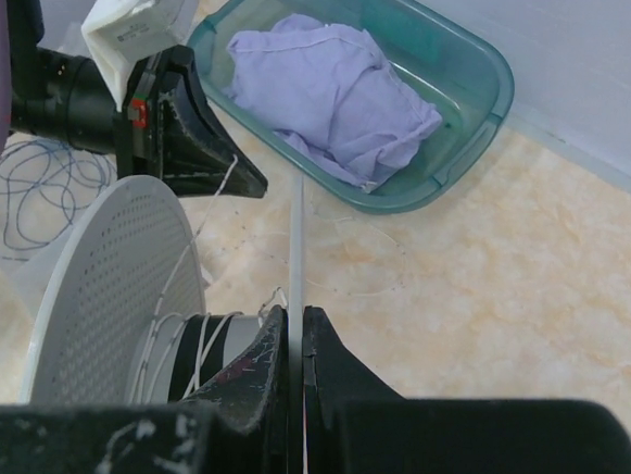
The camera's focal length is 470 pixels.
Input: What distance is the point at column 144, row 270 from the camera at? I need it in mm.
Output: 181 mm
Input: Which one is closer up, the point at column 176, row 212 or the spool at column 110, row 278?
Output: The spool at column 110, row 278
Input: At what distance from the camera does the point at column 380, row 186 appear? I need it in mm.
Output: 559 mm
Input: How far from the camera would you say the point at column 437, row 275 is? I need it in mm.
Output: 520 mm
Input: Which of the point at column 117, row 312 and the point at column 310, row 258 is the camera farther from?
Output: The point at column 310, row 258
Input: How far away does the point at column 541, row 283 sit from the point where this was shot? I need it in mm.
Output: 503 mm
